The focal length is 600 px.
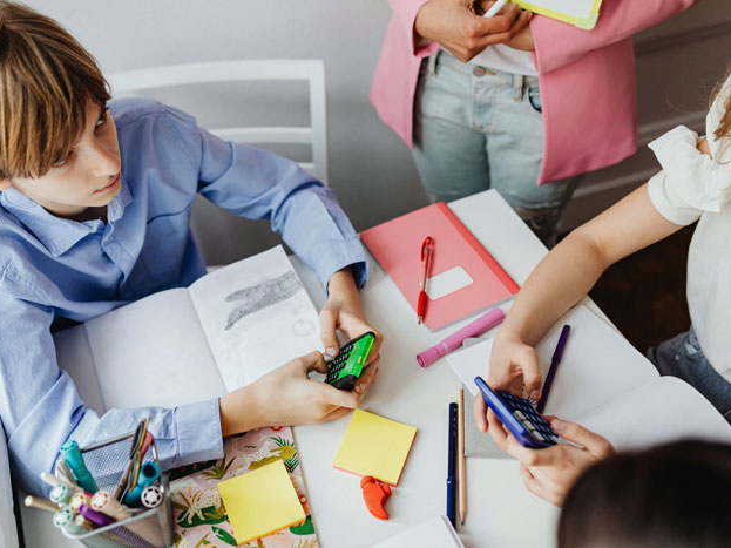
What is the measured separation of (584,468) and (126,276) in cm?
76

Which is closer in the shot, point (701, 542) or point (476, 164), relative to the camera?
point (701, 542)

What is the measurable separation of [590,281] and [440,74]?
1.62 feet

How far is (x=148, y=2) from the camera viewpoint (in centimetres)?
123

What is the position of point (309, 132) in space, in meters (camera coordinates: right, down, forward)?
(-0.12, -0.30, 1.25)

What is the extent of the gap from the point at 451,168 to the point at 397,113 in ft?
0.52

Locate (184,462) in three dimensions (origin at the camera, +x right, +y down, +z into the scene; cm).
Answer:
(-22, 23, 72)

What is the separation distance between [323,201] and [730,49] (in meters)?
1.31

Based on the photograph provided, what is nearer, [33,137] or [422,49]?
[33,137]

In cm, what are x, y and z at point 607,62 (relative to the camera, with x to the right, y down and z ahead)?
(41, -36, 103)

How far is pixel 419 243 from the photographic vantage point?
952mm

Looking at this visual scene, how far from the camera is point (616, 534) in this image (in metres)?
0.40

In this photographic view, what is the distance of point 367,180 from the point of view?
5.66ft

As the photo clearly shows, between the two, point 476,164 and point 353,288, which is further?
point 476,164

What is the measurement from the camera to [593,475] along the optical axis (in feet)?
1.43

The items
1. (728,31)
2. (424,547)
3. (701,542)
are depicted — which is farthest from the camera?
(728,31)

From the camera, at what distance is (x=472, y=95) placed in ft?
3.56

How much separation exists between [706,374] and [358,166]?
1.05m

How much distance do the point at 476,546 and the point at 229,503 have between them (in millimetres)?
282

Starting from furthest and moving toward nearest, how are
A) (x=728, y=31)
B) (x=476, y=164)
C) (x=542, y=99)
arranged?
(x=728, y=31) > (x=476, y=164) > (x=542, y=99)

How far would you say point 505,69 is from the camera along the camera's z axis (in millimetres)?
1037

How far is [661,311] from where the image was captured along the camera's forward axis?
1772 mm

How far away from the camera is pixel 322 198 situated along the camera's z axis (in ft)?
3.37
